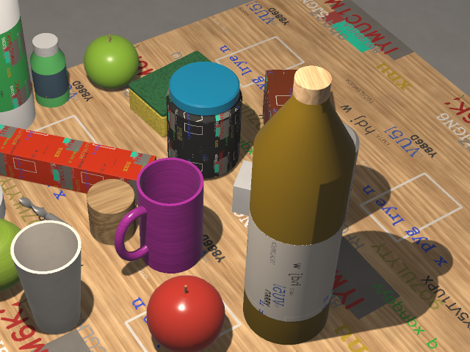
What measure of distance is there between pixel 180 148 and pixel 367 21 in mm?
397

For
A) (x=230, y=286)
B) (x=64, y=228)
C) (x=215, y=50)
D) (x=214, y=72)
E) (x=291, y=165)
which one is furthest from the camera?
(x=215, y=50)

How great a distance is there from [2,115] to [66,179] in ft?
0.396

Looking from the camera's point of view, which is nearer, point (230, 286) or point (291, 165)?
point (291, 165)

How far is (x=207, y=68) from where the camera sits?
3.542ft

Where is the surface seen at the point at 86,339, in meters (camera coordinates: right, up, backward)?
(-0.148, -0.163, -0.959)

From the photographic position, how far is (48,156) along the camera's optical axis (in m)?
1.079

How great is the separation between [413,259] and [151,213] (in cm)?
29.4

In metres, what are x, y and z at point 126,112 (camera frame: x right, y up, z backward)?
(-0.134, 0.079, -1.194)

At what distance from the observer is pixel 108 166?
1071 mm

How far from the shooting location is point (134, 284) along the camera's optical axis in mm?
1008

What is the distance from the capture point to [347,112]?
1.207m

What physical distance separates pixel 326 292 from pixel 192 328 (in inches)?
5.26

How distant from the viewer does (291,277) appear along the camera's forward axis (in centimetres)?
88.4

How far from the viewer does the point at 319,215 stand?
2.711 feet

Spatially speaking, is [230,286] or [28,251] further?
[230,286]

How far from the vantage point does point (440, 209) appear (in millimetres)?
1097
